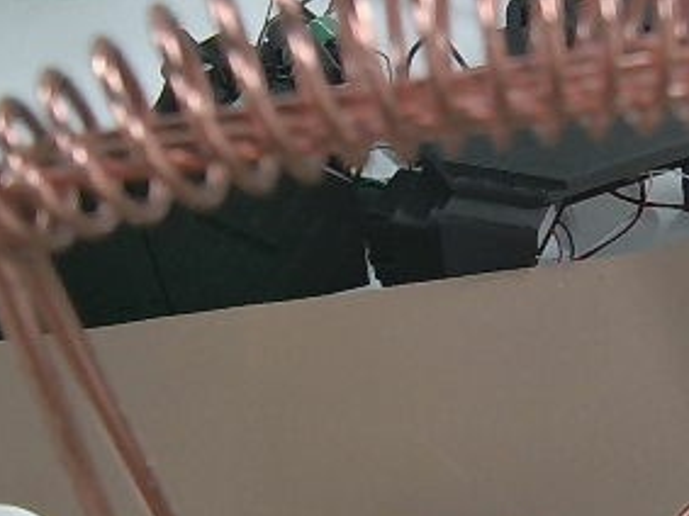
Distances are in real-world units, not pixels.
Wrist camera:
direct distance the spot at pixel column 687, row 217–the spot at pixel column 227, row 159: 24.2 inches
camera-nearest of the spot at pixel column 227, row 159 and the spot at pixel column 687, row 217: The spot at pixel column 227, row 159
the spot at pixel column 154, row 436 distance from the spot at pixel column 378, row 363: 3.9 inches
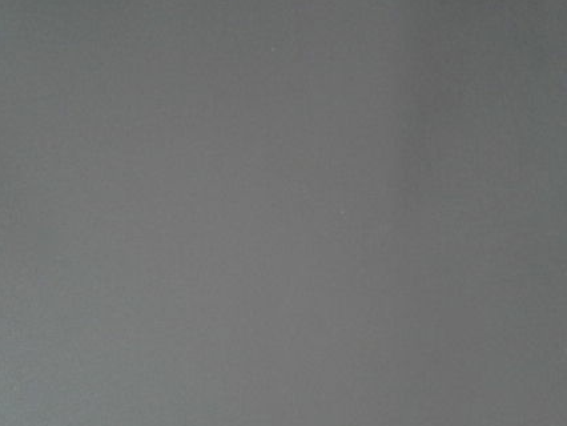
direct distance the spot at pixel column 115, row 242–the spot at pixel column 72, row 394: 3.2 inches
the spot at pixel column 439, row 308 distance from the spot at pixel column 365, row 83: 4.5 inches
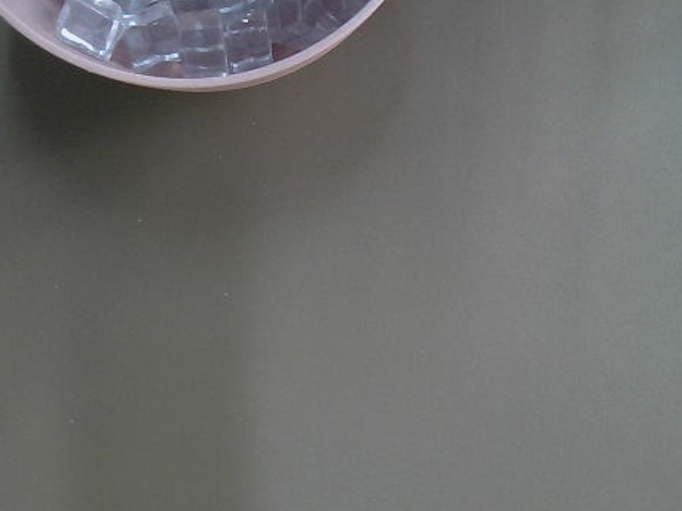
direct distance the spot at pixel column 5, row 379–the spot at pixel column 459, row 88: 10.7 inches
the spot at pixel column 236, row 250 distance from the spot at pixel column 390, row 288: 3.1 inches
